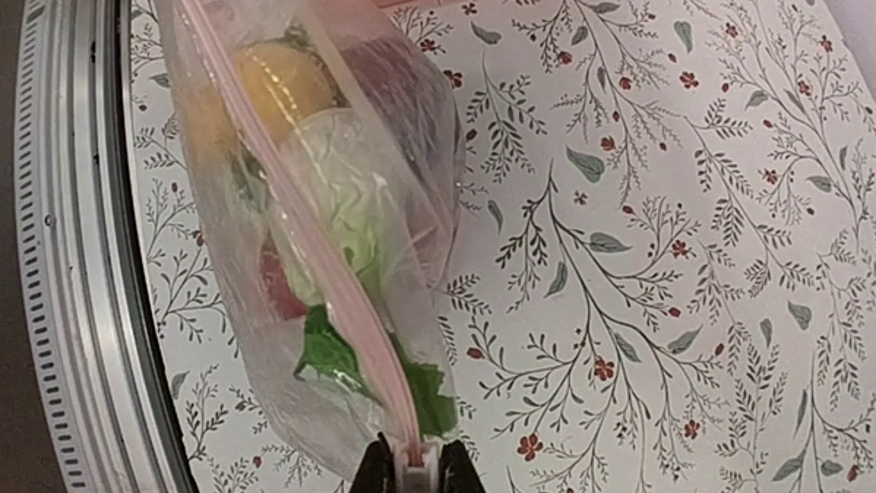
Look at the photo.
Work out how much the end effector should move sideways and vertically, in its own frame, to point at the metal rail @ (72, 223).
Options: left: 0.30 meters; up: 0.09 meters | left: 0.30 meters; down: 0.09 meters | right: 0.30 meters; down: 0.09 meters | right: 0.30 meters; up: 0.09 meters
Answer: left: 0.30 meters; down: 0.09 meters
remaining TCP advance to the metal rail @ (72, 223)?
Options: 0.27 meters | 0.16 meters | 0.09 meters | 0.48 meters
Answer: 0.27 meters
